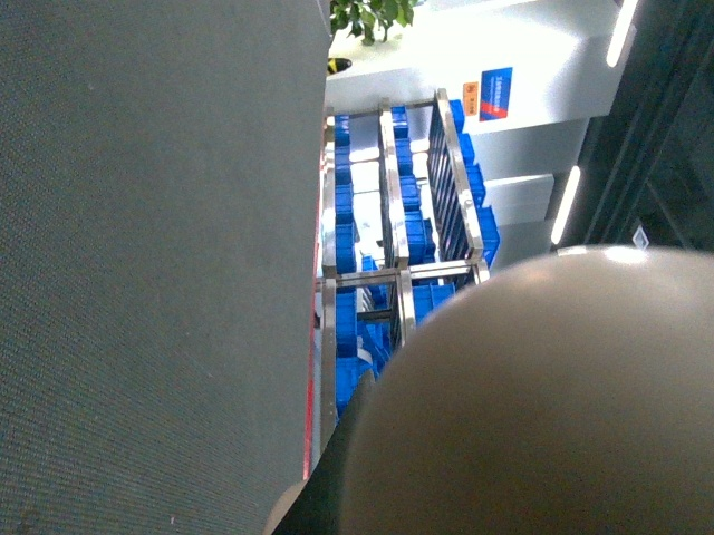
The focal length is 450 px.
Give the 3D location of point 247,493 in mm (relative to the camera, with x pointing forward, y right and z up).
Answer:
(397, -105, -192)

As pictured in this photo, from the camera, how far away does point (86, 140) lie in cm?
23.8

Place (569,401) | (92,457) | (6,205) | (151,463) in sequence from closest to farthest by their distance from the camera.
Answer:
1. (569,401)
2. (6,205)
3. (92,457)
4. (151,463)

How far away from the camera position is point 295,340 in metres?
0.604

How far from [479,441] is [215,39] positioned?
1.577ft

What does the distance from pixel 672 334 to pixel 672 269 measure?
0.043ft

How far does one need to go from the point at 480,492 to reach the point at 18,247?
0.215 m

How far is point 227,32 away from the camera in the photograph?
470 mm

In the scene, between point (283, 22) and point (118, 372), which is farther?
point (283, 22)

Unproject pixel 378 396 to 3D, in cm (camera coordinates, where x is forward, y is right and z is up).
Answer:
(8.1, 0.3, -2.2)

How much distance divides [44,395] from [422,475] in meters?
0.199

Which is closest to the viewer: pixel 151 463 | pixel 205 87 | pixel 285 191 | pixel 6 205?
pixel 6 205

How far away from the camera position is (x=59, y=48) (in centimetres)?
22.9

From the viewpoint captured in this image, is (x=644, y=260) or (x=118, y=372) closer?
(x=644, y=260)

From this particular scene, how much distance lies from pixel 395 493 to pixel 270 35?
704mm

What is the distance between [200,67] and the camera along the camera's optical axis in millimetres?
392

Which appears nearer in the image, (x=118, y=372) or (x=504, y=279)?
(x=504, y=279)

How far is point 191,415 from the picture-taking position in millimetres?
315

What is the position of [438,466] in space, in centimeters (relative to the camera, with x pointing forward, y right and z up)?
(6.6, 1.1, -2.8)

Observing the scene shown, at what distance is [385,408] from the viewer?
77 mm

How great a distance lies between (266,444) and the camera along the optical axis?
458 mm

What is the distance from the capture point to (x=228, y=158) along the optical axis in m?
0.436

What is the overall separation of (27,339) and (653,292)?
0.226m
